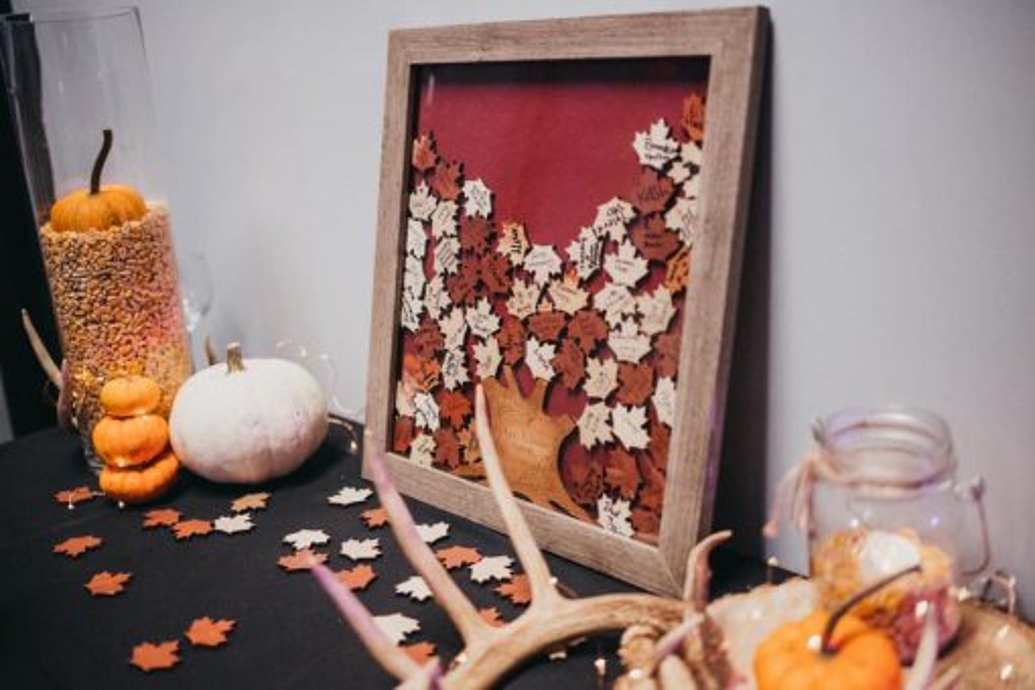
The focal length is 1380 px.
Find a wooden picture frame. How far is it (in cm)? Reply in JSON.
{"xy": [701, 297], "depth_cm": 94.7}
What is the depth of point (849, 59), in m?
0.916
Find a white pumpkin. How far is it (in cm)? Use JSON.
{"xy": [248, 419], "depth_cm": 116.9}
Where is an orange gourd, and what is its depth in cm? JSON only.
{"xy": [98, 201], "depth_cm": 119.1}
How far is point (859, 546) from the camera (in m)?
0.873
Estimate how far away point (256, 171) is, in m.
1.362
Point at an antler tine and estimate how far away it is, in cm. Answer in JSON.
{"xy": [512, 510], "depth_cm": 98.3}
